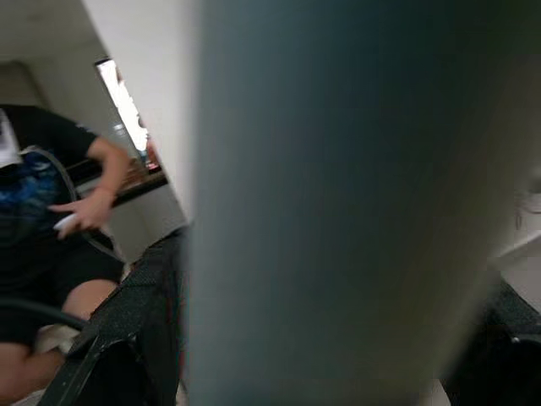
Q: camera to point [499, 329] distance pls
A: 2.4 in
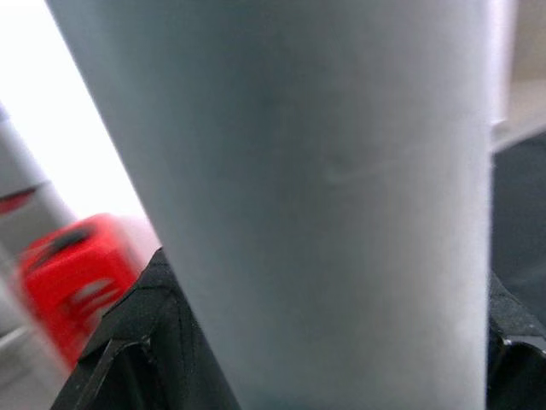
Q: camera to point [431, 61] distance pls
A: 1.6 in
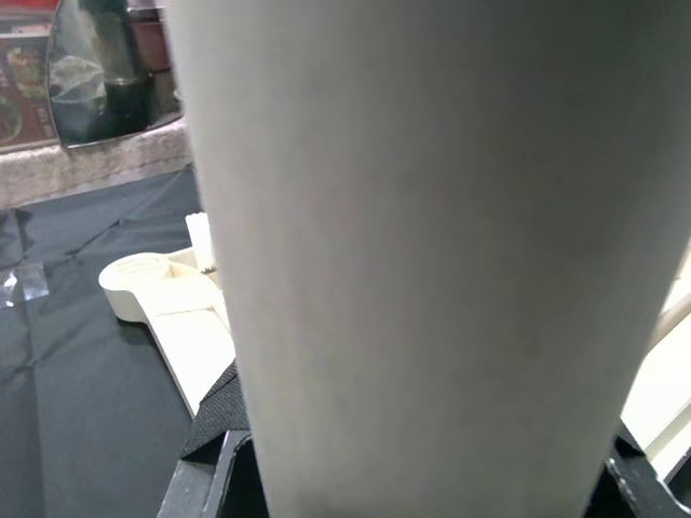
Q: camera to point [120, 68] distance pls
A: 33.8 in
